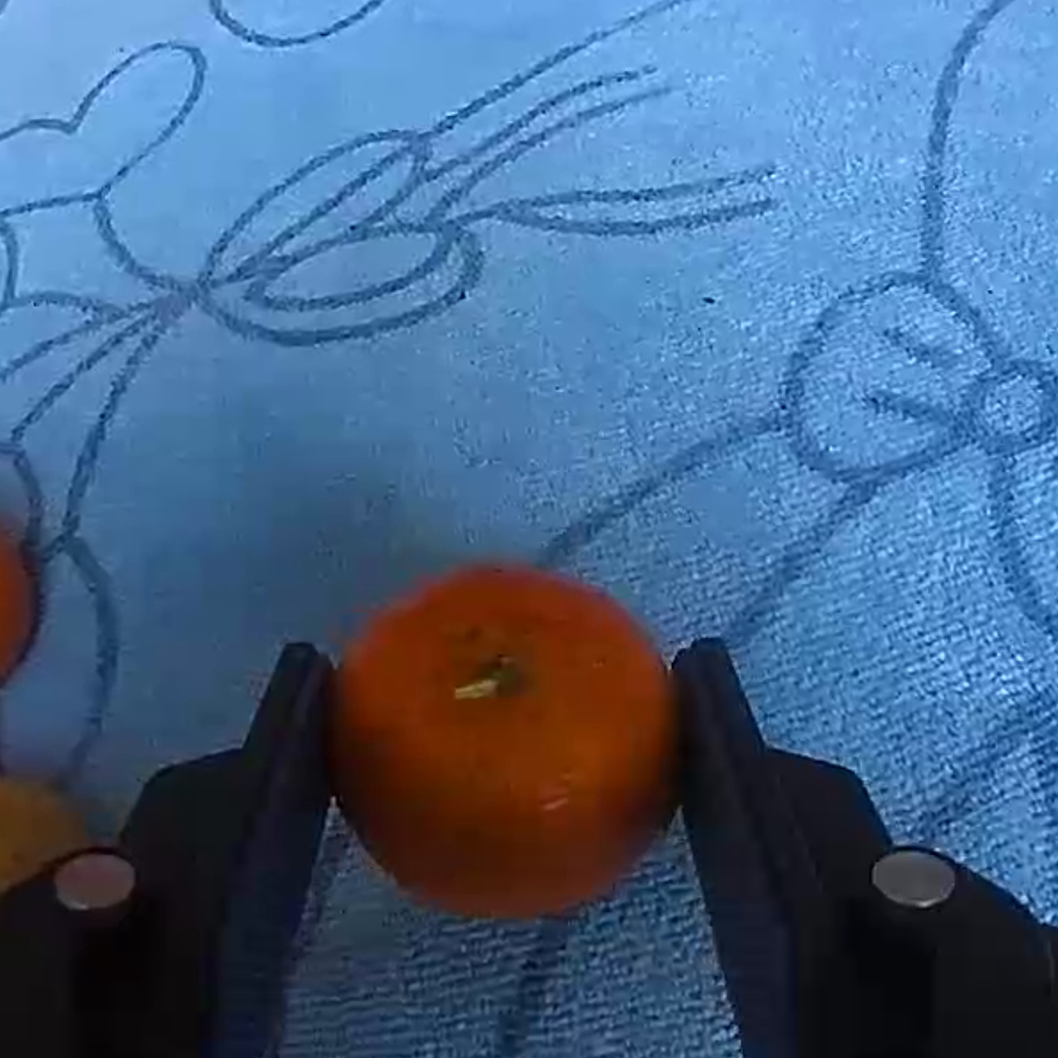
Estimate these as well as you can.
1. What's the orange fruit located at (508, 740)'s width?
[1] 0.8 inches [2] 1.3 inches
2
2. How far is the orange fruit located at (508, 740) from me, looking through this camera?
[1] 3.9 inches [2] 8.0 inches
1
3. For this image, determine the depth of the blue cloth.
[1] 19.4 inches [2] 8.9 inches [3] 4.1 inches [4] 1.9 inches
2
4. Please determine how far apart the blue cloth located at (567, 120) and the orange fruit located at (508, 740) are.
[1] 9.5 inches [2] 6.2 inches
2
